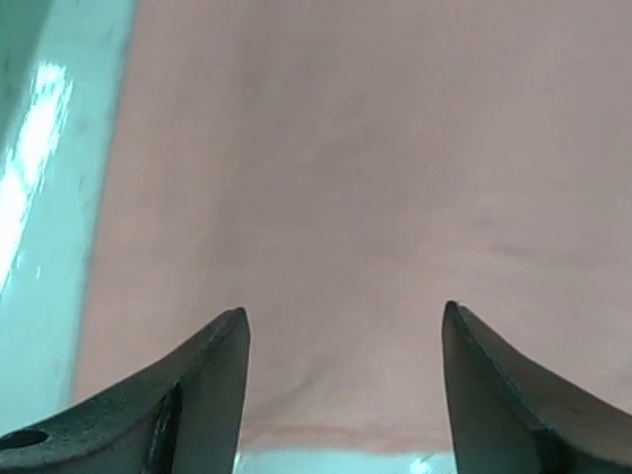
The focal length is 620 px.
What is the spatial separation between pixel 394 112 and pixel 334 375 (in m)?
0.136

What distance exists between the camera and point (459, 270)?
0.321m

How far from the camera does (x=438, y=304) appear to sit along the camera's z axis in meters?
0.323

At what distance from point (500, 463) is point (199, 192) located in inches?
8.34

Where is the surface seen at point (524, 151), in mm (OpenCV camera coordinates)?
(107, -44, 314)

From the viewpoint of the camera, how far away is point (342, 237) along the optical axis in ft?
0.986

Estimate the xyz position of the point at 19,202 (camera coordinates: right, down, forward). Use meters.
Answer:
(-0.123, -0.014, 0.261)

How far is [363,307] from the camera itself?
1.025ft

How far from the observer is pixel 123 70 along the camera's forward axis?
0.259m

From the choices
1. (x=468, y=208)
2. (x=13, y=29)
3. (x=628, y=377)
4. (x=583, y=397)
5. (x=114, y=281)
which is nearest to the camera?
(x=583, y=397)

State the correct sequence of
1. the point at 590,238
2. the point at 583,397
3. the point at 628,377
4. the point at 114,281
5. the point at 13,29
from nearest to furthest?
the point at 583,397 → the point at 13,29 → the point at 114,281 → the point at 590,238 → the point at 628,377

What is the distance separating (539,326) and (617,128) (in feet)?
0.383

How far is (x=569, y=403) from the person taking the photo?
3.36 inches

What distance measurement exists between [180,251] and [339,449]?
0.139 metres

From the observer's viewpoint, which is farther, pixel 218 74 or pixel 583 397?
pixel 218 74

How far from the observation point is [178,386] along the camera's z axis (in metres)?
0.095

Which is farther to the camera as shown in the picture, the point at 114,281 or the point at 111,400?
the point at 114,281

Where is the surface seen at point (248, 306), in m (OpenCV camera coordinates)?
(-0.032, 0.033, 0.297)

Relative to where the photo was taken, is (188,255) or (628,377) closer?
(188,255)

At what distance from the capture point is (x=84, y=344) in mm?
282

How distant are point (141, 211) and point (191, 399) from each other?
0.191 meters

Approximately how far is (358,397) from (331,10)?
193 mm

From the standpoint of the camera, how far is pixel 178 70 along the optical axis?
264mm
